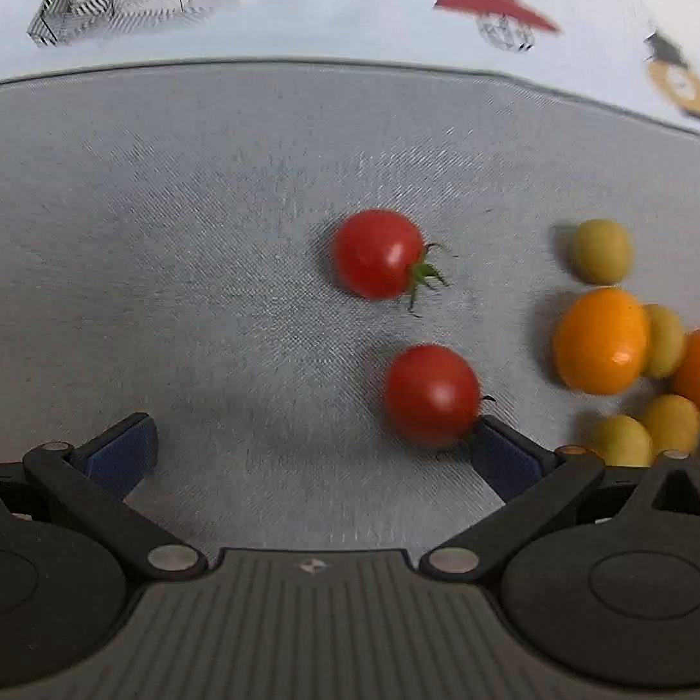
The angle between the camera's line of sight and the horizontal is 75°.
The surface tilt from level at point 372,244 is 27°.
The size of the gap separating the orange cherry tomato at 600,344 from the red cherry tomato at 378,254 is 4.5 centimetres.
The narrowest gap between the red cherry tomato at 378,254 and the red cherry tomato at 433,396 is 1.8 centimetres.
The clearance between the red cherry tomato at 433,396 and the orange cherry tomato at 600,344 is 3.6 centimetres.
